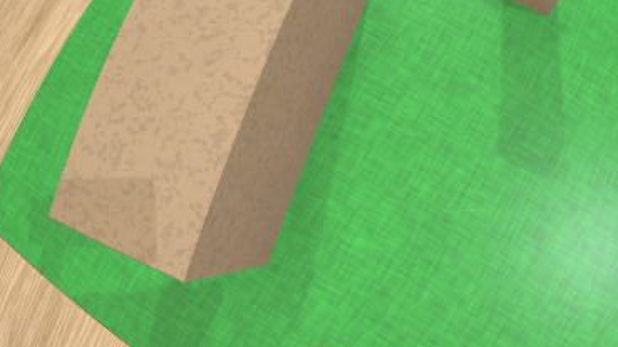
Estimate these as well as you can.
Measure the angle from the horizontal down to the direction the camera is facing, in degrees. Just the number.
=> 79
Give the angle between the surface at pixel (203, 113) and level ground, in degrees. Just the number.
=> 0
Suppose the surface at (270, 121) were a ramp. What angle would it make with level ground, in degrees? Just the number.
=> 90
